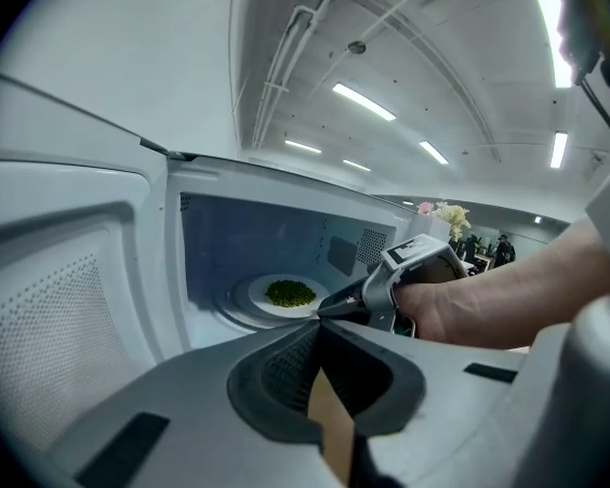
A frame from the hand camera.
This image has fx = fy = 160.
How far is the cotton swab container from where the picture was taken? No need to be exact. This photo doesn't show any cotton swab container.
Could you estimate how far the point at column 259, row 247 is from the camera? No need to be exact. roughly 41 centimetres
